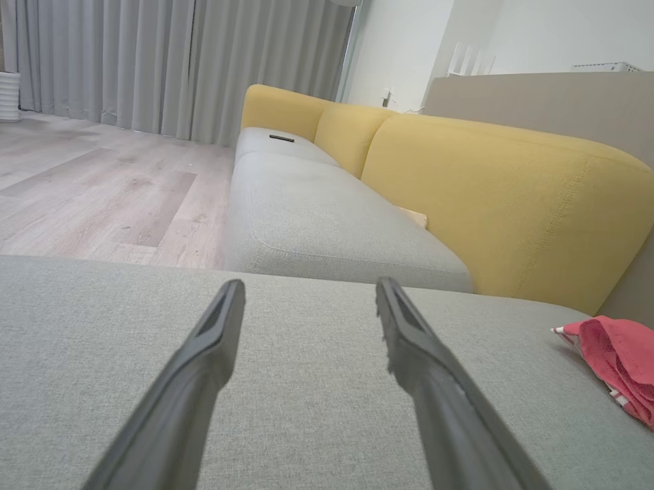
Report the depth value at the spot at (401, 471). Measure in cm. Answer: 23 cm.
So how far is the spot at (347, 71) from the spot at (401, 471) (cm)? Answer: 368 cm.
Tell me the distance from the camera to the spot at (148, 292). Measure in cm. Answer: 36 cm.
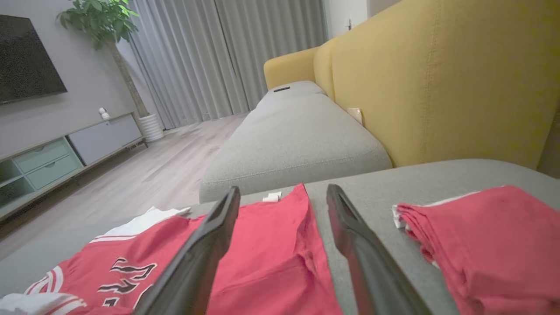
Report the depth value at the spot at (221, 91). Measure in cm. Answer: 363 cm.
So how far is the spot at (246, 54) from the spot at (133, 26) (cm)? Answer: 151 cm.
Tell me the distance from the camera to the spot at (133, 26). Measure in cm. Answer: 263 cm.
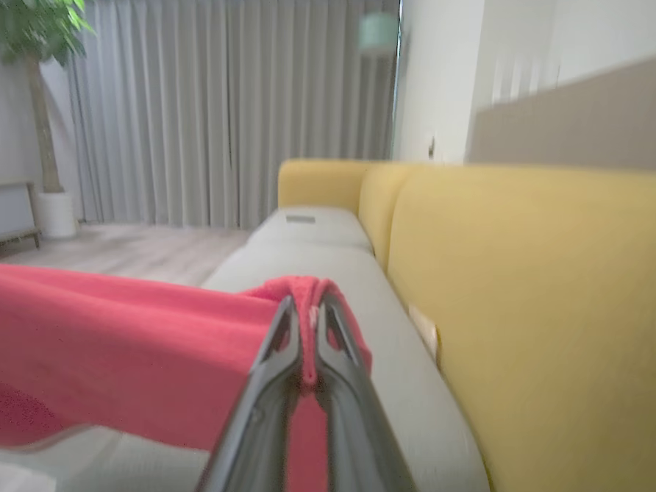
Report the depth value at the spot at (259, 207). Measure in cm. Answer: 363 cm.
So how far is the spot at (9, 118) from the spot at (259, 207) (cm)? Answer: 209 cm.
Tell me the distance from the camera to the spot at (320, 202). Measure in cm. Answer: 273 cm.
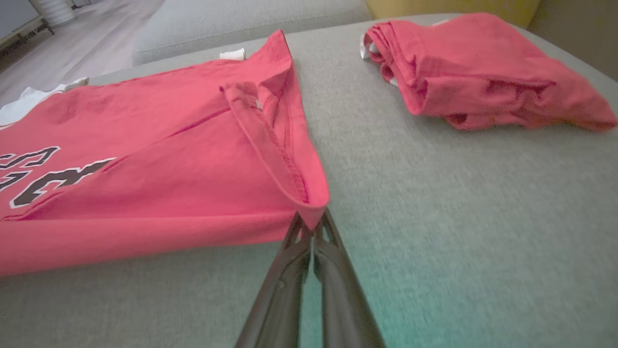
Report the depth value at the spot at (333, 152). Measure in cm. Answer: 17 cm.
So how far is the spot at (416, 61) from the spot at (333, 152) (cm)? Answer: 8 cm.
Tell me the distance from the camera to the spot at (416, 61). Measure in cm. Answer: 16 cm.
